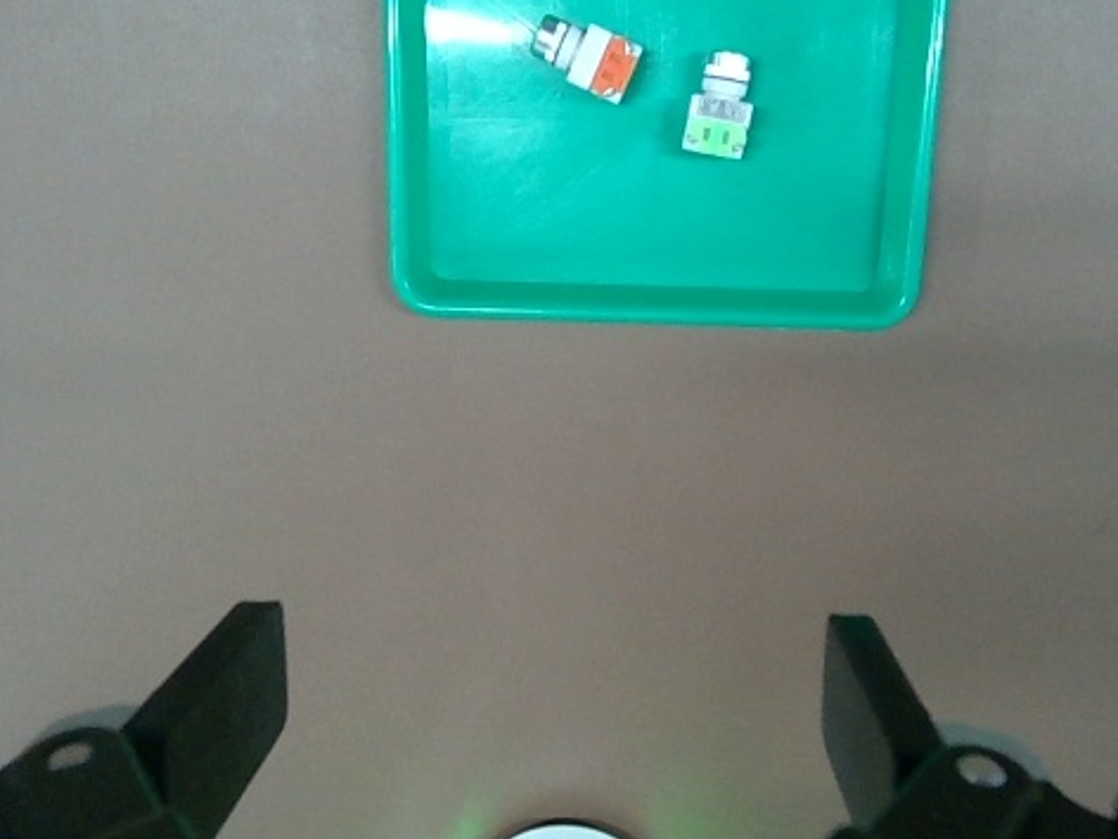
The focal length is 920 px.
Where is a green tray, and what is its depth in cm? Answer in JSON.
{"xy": [545, 202], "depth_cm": 59.9}
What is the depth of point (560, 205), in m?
0.599
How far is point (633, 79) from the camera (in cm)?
58.0
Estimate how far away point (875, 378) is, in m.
0.622
